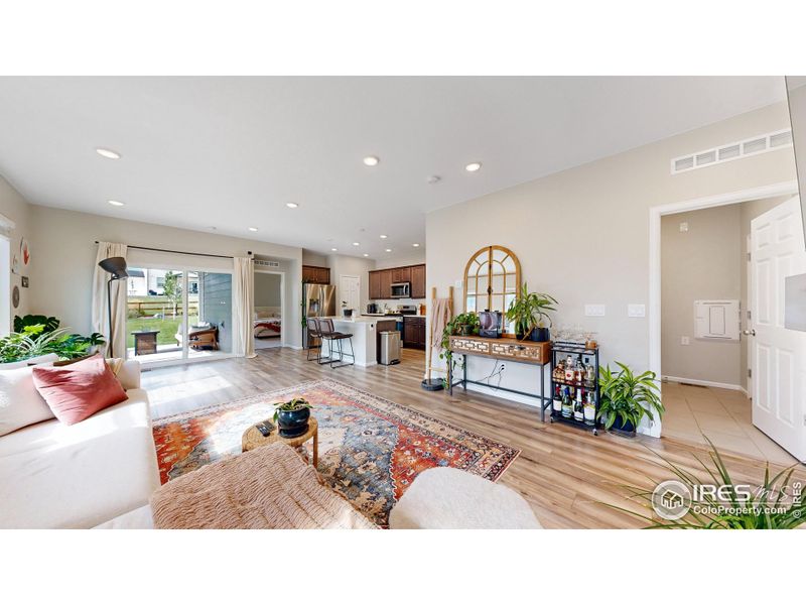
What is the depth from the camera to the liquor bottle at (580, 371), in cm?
248.8
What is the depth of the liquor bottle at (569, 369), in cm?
253.7
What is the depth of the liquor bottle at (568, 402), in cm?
251.6
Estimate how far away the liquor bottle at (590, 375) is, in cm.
242.8
